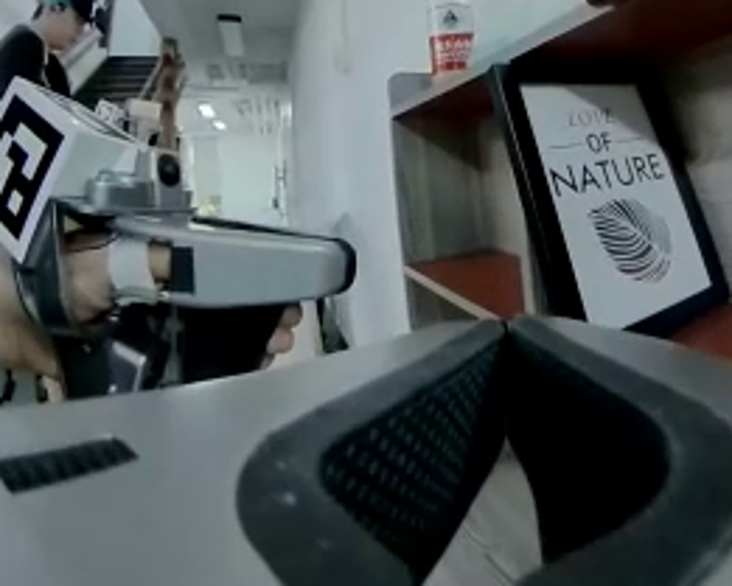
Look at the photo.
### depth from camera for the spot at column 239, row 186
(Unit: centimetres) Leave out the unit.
501.9

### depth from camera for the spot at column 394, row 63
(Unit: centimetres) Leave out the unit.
90.1

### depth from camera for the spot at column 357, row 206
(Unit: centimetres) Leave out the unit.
142.3

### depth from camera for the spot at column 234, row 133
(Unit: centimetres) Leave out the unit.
487.6

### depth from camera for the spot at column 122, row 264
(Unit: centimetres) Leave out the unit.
19.1

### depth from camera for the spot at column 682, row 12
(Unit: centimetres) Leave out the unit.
15.0

